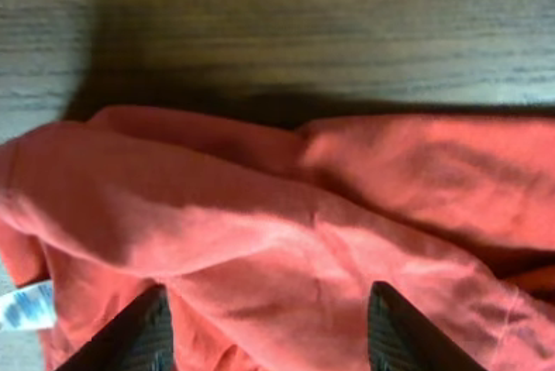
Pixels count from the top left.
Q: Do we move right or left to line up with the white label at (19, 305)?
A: Left.
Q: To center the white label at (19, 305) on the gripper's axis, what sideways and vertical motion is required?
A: Left 10 cm, down 6 cm.
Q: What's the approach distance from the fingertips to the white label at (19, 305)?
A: 6 cm.
